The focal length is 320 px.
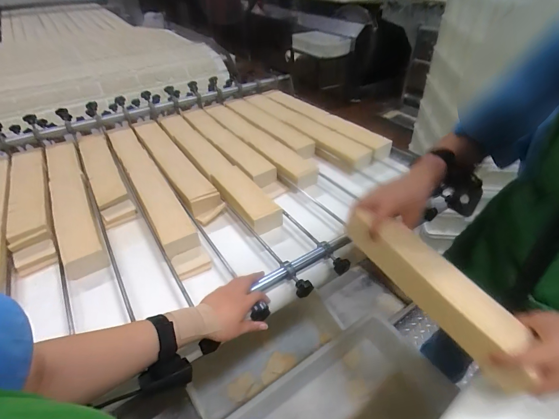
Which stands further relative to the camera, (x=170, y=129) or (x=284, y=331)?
(x=284, y=331)

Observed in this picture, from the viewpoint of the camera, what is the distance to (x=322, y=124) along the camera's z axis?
3.451ft

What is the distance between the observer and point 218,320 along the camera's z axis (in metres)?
0.51

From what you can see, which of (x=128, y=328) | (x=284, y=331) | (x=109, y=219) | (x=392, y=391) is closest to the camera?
(x=128, y=328)

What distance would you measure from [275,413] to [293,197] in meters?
0.66

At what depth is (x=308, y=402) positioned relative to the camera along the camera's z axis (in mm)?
995

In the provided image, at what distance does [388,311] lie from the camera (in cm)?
158.8

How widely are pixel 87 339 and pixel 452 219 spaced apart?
4.815 feet

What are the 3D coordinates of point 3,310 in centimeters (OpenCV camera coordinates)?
(-26.7, 9.8, 31.1)

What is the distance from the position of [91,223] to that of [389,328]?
91.3cm

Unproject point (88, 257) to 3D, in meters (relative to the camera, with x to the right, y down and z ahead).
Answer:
(-0.394, 0.099, 0.661)

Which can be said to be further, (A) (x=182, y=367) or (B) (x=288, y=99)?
(B) (x=288, y=99)

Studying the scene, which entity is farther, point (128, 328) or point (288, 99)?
point (288, 99)

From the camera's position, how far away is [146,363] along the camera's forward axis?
43.8 cm

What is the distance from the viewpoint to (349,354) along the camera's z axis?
1.06m

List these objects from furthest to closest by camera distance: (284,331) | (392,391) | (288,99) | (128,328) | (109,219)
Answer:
1. (284,331)
2. (288,99)
3. (392,391)
4. (109,219)
5. (128,328)

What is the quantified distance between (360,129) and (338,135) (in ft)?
0.25

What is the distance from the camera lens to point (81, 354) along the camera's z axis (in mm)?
402

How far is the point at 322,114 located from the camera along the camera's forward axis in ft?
3.59

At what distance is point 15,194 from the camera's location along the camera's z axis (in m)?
0.80

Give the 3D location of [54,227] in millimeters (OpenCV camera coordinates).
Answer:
(-514, 41, 735)

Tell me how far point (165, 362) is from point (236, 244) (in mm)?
330

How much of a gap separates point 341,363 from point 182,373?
737 mm
